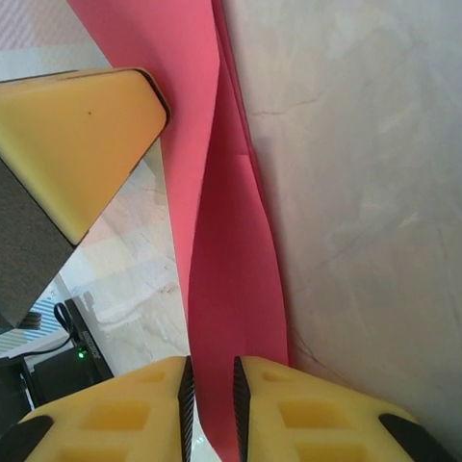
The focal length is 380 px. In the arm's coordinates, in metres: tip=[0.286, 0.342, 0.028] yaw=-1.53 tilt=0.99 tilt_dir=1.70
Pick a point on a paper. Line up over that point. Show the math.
Paper: pixel (176, 38)
Where the gripper would land: (239, 360)
Offset right in the image ≈ -0.030 m
Offset up in the image ≈ 0.072 m
Image right, in the arm's axes = (cos(yaw), sin(yaw)) = (cos(-1.53), sin(-1.53)) = (0.041, -0.999)
Image up, in the arm's axes = (-sin(yaw), cos(yaw)) = (0.999, 0.041)
Move = offset right · image right + offset up · image up = -0.030 · (0.041, -0.999) + 0.072 · (0.999, 0.041) = (0.071, 0.033) m
New position = tip + move = (0.286, 0.342) + (0.071, 0.033) = (0.357, 0.375) m
Length of the move = √(0.071² + 0.033²) = 0.078 m
Lined up to begin with (within 0.02 m)? 0.078 ≥ 0.02, so no
